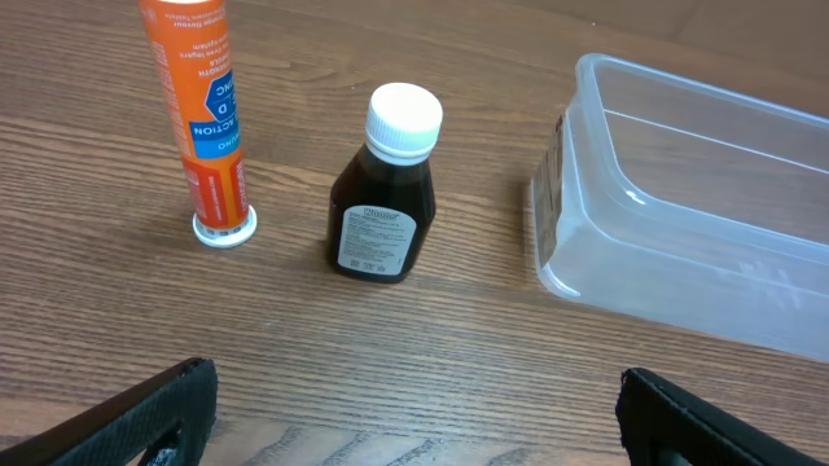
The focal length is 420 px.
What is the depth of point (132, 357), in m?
0.190
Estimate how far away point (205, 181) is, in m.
0.195
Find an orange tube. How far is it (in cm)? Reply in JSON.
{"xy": [185, 23], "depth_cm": 13.9}
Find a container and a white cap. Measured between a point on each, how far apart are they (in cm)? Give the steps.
Container: at (680, 181), depth ~ 32.4 cm
White cap: at (404, 118), depth ~ 16.0 cm
Difference in the image plane ~ 21.0 cm
Depth difference = 32.4 - 16.0 = 16.4 cm
Distance = sqrt(difference in the image plane**2 + depth difference**2) = sqrt(21.0**2 + 16.4**2) = 26.6 cm
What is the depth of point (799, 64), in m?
0.592
